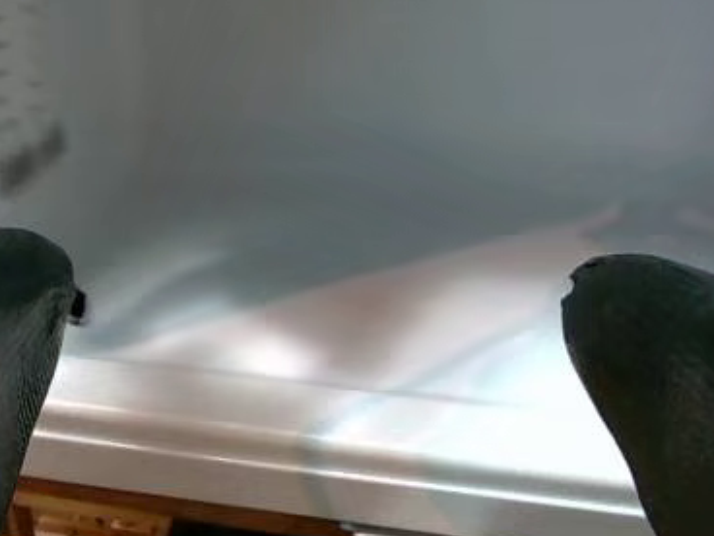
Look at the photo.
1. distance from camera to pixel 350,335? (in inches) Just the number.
12.5
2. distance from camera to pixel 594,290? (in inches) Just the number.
3.9
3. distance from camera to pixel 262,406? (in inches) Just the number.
10.9
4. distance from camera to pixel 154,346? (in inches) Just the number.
11.7
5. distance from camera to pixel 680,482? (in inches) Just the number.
3.4
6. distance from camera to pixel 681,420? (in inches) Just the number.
3.3
